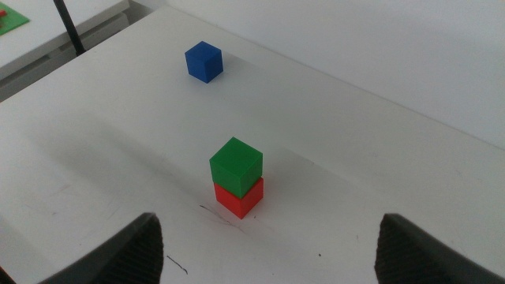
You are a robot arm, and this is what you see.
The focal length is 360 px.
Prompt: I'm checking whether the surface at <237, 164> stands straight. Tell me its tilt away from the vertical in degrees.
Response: ~87 deg

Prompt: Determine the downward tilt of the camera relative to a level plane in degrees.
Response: ~50 deg

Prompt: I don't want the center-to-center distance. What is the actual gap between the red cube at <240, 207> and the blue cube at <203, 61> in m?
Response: ~0.259 m

